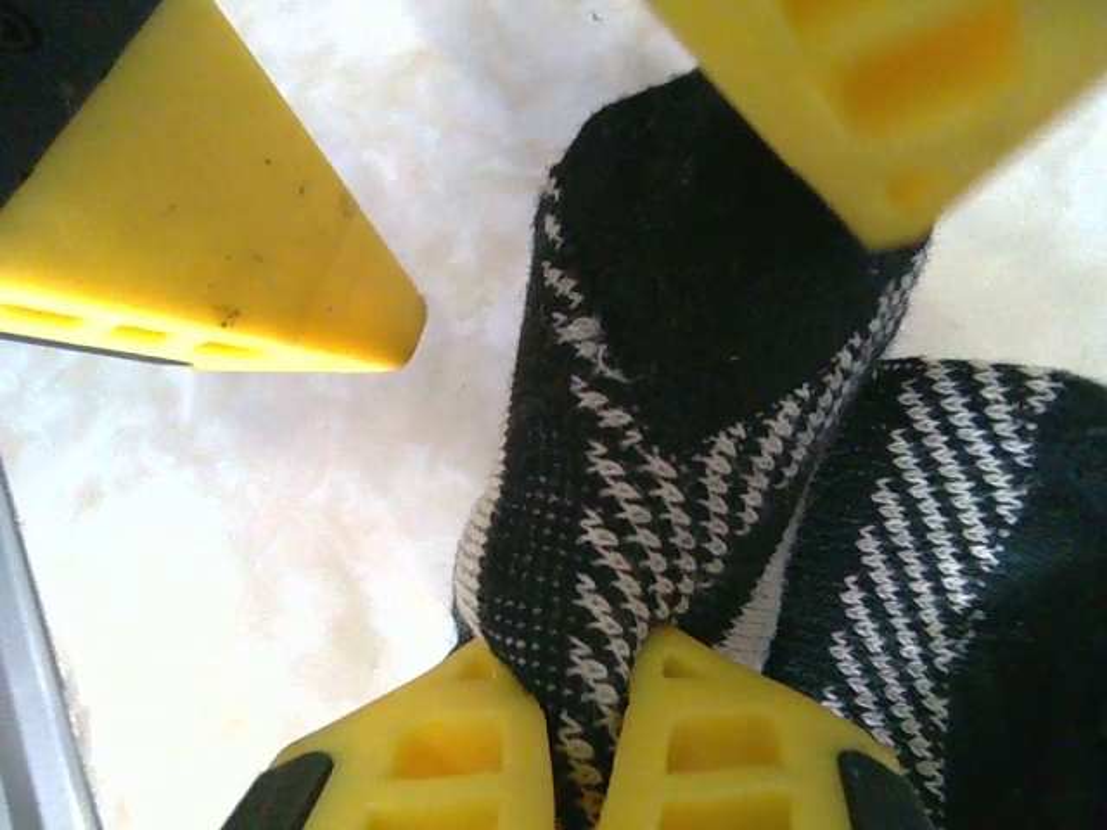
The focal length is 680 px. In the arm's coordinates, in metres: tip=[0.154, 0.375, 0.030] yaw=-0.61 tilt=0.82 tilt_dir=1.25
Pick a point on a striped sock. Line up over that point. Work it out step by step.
Striped sock: pixel (692, 346)
Where the gripper would land: (602, 673)
Offset right in the image ≈ 0.022 m
Offset up in the image ≈ 0.038 m
Image right, in the arm's axes = (cos(yaw), sin(yaw)) = (cos(-0.61), sin(-0.61)) = (0.820, -0.573)
Image up, in the arm's axes = (-sin(yaw), cos(yaw)) = (0.573, 0.820)
Move = offset right × image right + offset up × image up = 0.022 × (0.820, -0.573) + 0.038 × (0.573, 0.820) = (0.040, 0.019) m
Goal = tip + move = (0.154, 0.375) + (0.040, 0.019) = (0.194, 0.394) m
Length of the move = √(0.040² + 0.019²) = 0.044 m
Lined up already (within 0.02 m)? 0.044 ≥ 0.02, so no
